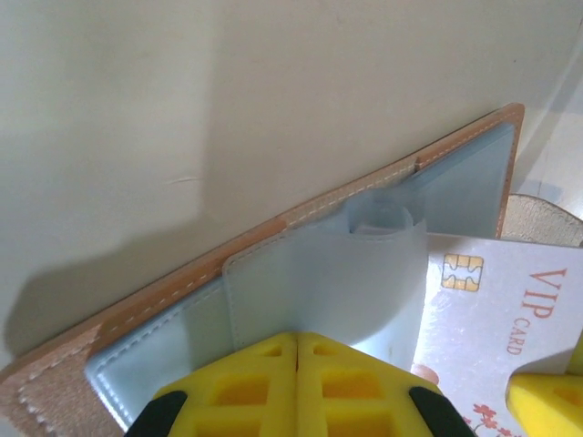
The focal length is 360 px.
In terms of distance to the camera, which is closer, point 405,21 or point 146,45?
point 146,45

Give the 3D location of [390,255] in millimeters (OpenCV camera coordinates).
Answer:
(25, 9, 90)

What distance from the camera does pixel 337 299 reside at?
3.51 inches

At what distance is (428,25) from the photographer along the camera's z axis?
8.9 centimetres

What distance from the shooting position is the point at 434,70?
0.096 m

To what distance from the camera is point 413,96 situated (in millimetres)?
94

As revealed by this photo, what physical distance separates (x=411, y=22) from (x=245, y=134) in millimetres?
51

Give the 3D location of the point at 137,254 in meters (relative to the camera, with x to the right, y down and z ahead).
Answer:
(-0.028, 0.006, 0.063)

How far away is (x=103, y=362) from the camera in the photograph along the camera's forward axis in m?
0.064

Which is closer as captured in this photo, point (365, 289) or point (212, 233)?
point (212, 233)

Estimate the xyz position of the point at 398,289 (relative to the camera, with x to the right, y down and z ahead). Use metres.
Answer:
(0.028, 0.019, 0.096)

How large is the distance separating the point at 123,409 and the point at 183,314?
0.021 m

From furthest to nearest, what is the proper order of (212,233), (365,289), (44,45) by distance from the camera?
(365,289) > (212,233) > (44,45)

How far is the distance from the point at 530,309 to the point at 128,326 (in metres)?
0.098

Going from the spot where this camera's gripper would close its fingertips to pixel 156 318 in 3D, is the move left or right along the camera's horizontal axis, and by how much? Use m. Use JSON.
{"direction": "left", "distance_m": 0.027}

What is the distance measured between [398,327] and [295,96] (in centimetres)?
6.9

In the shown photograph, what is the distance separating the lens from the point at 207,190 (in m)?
0.068

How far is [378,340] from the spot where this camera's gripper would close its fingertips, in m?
0.024

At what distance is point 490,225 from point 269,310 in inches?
3.97

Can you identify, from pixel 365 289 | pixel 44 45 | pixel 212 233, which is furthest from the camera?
pixel 365 289

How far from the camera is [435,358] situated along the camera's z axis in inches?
4.33

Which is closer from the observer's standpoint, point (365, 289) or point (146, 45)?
point (146, 45)

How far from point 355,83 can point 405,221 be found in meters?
0.036

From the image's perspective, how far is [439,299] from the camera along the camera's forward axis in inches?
4.04

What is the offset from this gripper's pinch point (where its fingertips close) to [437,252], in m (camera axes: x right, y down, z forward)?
(0.038, -0.025, 0.005)

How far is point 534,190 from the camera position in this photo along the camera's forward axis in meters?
0.176

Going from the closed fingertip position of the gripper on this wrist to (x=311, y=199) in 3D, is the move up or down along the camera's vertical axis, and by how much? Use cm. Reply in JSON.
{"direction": "up", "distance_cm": 3.9}
